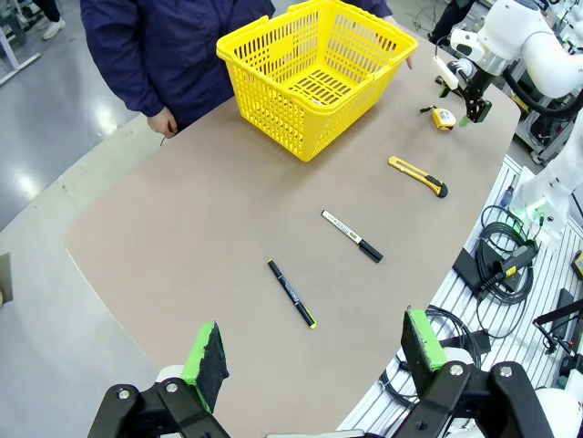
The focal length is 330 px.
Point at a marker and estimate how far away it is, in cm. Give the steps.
Location: (367, 248)
Edge pixels: (323, 211), (380, 260)
Span in the image = √((380 − 323)² + (260 − 211)²) = 75 px
Real span ≈ 13.5 cm
Distance = focal length × real span / span in the image = 330 × 13.5 / 75 = 59.4 cm
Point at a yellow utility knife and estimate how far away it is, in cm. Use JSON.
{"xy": [440, 189], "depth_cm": 64.4}
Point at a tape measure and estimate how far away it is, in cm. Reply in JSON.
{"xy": [444, 120], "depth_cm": 73.1}
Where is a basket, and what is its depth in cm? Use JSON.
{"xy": [311, 67], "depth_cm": 77.2}
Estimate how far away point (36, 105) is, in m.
1.852
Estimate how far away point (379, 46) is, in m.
0.650
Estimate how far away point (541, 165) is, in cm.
198.3
